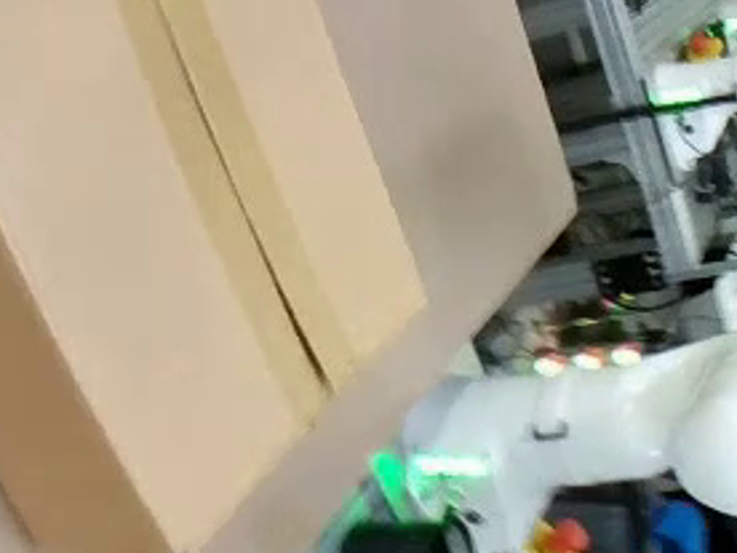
Based on this photo, what's the distance between the point at (134, 506) and the point at (663, 372), in cm? Answer in JSON.

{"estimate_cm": 57.5}

Could you estimate how far the point at (489, 527) is from the camera, in cm? Answer in JSON.

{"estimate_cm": 93.8}

What's the distance to the box seen at (108, 137) from the camera position, in cm? Answer in JSON.

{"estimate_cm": 39.7}

